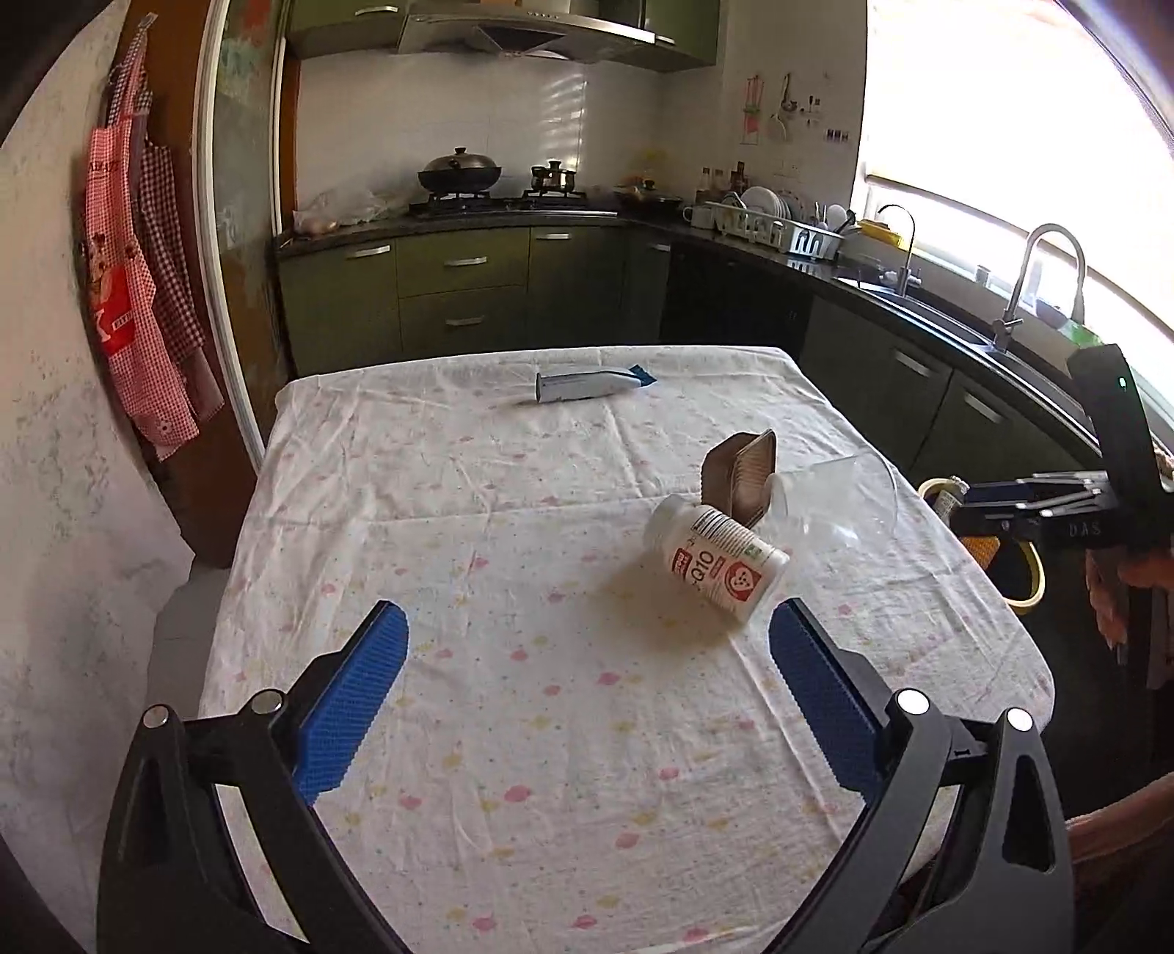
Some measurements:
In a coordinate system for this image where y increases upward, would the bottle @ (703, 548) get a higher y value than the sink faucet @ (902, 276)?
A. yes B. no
B. no
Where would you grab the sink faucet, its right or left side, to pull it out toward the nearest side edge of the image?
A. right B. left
A. right
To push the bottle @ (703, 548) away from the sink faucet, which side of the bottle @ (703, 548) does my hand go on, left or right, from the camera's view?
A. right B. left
A. right
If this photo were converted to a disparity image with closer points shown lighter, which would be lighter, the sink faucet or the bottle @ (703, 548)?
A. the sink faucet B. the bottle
B. the bottle
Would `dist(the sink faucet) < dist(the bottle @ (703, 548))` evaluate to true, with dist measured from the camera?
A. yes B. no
B. no
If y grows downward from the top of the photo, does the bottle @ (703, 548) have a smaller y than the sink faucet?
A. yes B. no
B. no
